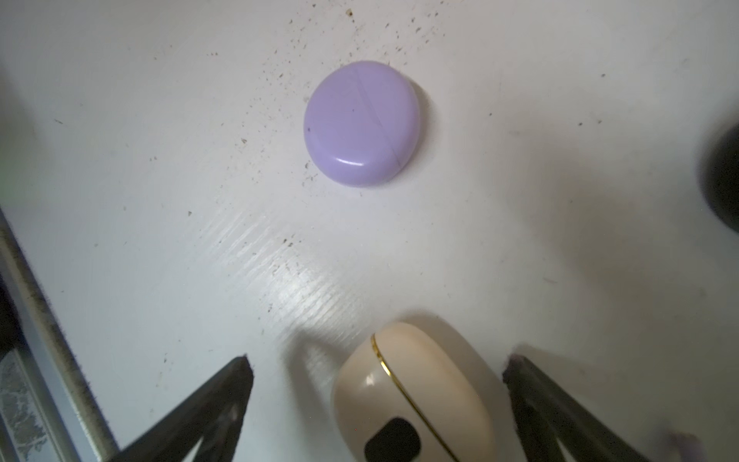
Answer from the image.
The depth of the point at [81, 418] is 13 centimeters.
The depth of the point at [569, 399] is 7 centimeters.
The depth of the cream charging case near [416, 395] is 9 centimeters.
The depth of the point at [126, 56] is 15 centimeters.
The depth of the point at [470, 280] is 10 centimeters.
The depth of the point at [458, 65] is 12 centimeters.
